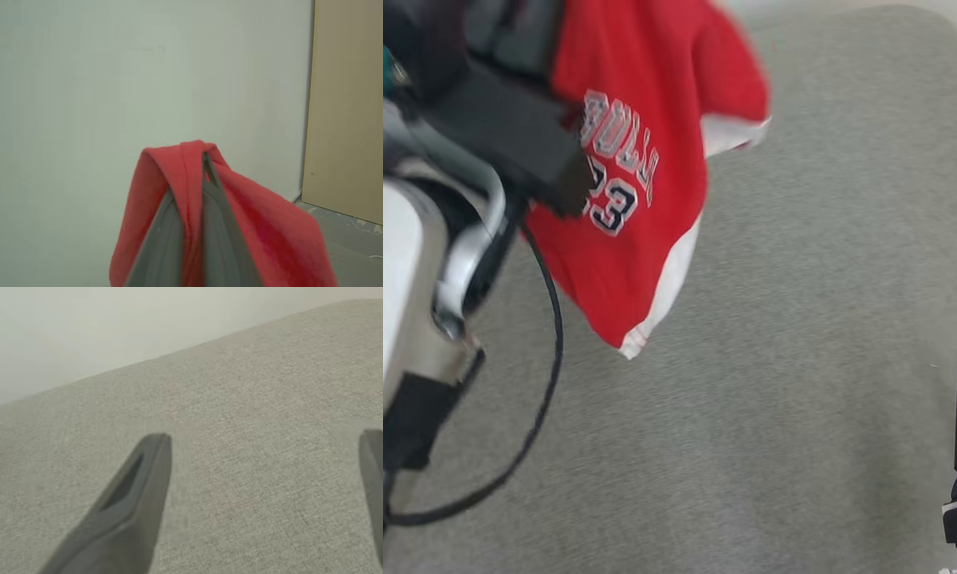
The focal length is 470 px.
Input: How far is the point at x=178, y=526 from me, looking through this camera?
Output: roughly 10.0 inches
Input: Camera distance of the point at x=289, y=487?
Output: roughly 10.0 inches
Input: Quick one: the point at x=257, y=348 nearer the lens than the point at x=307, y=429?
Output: no
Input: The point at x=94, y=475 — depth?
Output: roughly 12.3 inches
